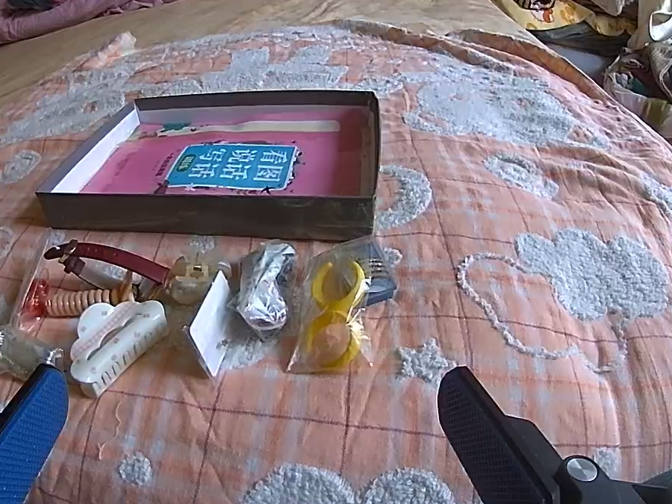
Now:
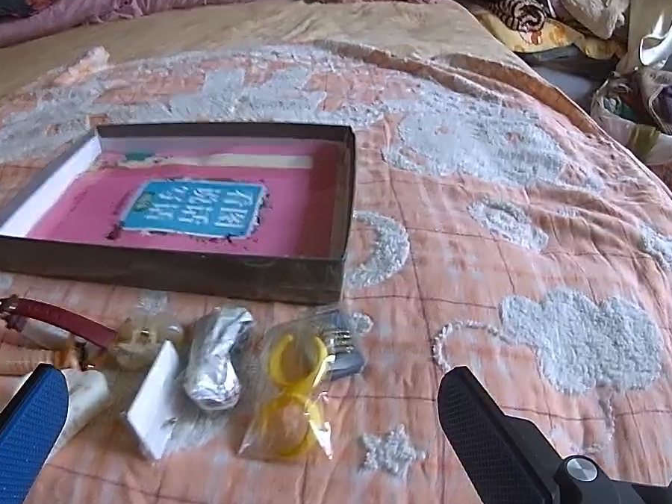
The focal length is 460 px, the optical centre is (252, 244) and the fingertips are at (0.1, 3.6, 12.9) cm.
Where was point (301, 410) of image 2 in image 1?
[342, 325]
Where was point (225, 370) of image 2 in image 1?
[273, 294]
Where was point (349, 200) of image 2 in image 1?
[375, 156]
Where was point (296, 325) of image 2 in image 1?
[334, 253]
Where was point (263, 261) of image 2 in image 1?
[301, 201]
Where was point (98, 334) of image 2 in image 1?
[153, 271]
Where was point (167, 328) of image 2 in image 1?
[217, 264]
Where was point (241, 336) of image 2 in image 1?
[286, 266]
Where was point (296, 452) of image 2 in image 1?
[340, 363]
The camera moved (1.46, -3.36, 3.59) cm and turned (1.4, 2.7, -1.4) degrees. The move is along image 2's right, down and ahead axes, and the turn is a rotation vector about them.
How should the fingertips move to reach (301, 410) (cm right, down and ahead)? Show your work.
In image 1: (342, 325)
Lens distortion: too large to triangulate
Depth ≈ 23.7 cm
Right of the camera ≈ 2.6 cm
Down from the camera ≈ 9.0 cm
Offset = (right, down, depth) − fingertips = (2.6, 9.0, 23.7) − (0.1, 3.6, 12.9) = (2.5, 5.4, 10.8) cm
Would the fingertips close on that exact spot? no
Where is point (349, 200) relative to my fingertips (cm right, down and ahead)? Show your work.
In image 1: (375, 156)
Lens distortion: too large to triangulate
Depth ≈ 36.7 cm
Right of the camera = (x − centre x) × depth ÷ focal length = (349 − 252) × 36.7 ÷ 460 = 7.7 cm
Down from the camera = (y − centre y) × depth ÷ focal length = (200 − 244) × 36.7 ÷ 460 = -3.5 cm
Offset = (right, down, depth) − fingertips = (7.7, -3.5, 36.7) − (0.1, 3.6, 12.9) = (7.6, -7.1, 23.8) cm
Would the fingertips close on that exact spot? no
